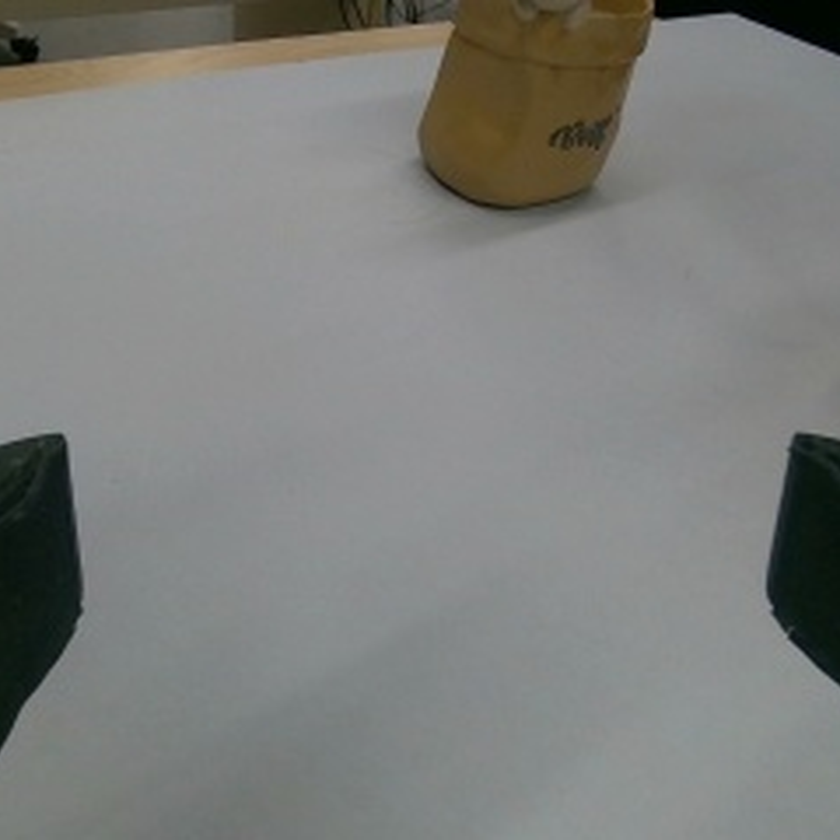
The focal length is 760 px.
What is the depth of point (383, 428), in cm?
22.0
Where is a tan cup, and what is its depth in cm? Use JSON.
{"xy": [523, 117], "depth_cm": 29.5}
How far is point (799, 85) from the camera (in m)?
0.488
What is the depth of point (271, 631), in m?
0.168
